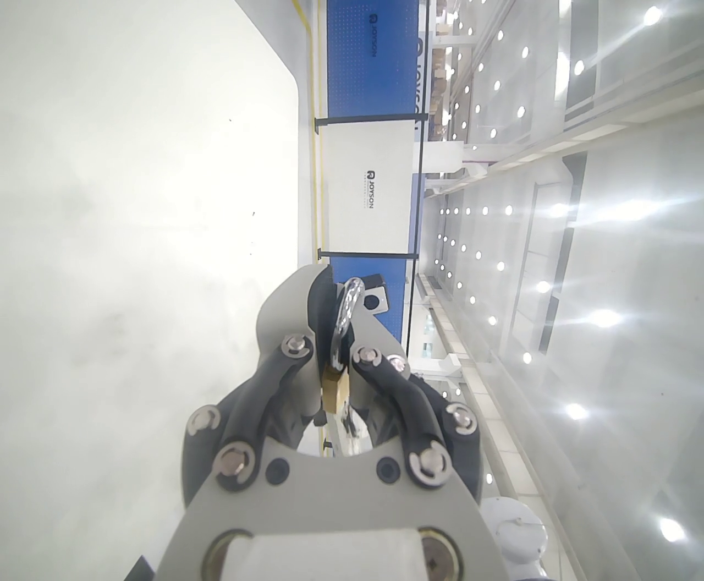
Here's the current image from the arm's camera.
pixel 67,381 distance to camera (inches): 7
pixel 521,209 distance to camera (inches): 205
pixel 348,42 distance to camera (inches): 95
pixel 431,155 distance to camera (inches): 242
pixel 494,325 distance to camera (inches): 232
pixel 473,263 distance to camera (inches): 265
